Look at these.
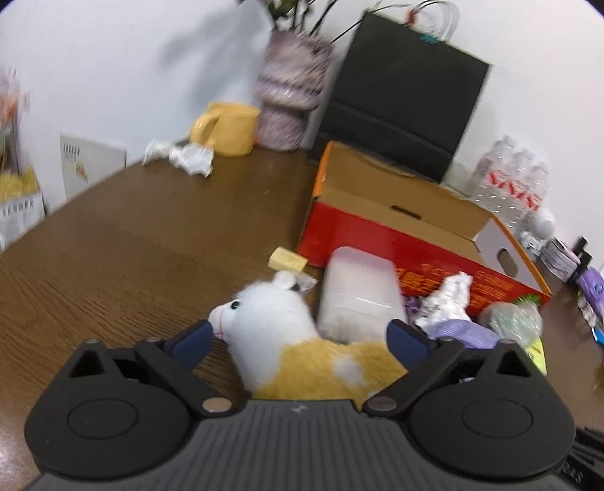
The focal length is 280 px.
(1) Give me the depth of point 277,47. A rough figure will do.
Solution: 41 cm
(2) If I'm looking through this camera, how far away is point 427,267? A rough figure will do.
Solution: 26 cm
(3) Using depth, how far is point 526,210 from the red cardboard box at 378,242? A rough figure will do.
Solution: 56 cm
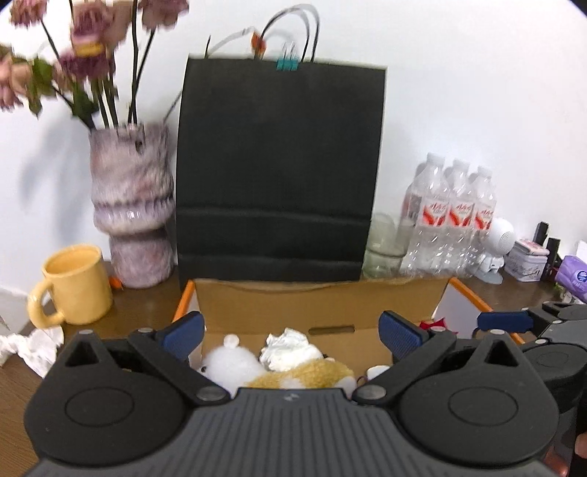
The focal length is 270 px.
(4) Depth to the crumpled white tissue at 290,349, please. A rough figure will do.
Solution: 24 cm
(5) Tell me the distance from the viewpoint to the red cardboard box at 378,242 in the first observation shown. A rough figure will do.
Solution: 25 cm
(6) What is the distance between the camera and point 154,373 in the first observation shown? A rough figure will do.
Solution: 7 cm
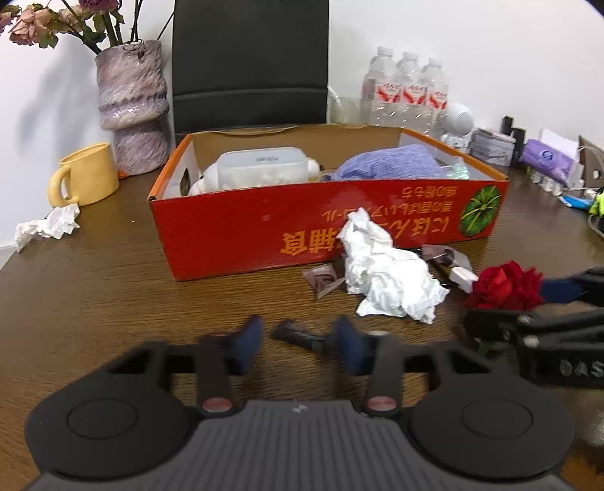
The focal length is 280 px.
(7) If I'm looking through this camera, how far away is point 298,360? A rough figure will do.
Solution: 16 cm
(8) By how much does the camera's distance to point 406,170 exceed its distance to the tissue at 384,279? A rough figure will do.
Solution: 7 cm
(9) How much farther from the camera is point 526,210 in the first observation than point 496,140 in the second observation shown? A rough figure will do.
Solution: 9 cm
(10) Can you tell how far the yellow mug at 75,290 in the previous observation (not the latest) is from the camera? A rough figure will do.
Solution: 26 cm
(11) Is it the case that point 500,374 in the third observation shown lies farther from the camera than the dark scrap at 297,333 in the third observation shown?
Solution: Nope
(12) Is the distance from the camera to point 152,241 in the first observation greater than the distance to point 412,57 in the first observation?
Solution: Nope
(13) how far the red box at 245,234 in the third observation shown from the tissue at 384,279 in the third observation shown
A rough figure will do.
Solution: 10 cm
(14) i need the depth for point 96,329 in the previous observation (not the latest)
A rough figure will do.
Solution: 28 cm
